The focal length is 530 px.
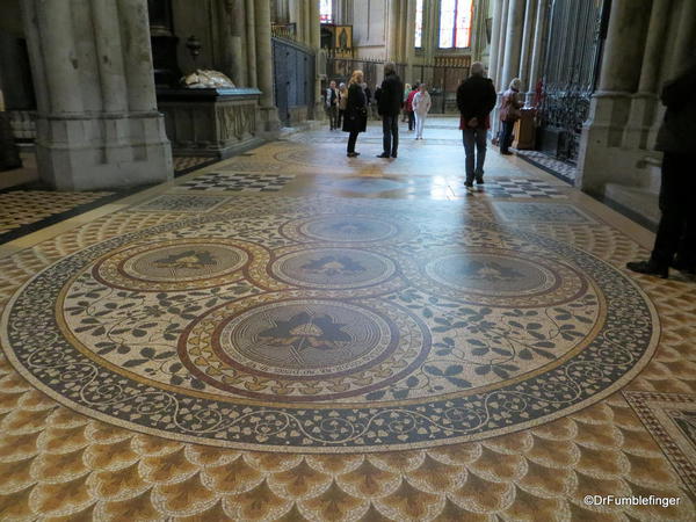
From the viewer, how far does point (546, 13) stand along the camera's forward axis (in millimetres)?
12102

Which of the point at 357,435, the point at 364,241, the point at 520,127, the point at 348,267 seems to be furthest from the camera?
the point at 520,127

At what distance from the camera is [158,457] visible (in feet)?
6.13

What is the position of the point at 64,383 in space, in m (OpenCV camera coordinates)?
(-1.25, 0.54, 2.32)

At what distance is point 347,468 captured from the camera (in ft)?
6.00

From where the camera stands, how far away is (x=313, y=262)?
3.92 m

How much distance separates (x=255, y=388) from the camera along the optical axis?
2.28 meters

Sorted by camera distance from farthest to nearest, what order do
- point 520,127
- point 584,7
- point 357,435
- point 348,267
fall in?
point 520,127 > point 584,7 > point 348,267 > point 357,435

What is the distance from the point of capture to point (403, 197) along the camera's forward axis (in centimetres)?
648

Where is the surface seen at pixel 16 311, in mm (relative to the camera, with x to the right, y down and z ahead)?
(-1929, 294, 3078)

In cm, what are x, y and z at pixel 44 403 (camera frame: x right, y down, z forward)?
(-125, 59, 218)

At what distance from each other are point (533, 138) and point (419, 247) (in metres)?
8.98

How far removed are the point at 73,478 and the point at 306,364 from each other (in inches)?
40.9

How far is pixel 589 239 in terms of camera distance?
186 inches

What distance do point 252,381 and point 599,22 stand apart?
919 cm

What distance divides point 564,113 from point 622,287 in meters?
8.01

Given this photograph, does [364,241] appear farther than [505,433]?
Yes

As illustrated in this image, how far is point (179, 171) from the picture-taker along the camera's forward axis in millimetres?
8555

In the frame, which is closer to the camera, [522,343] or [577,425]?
[577,425]

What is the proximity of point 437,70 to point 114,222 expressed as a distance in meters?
28.9

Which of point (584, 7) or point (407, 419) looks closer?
point (407, 419)

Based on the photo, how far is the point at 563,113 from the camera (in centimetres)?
1058

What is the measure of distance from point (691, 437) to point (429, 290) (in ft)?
5.48
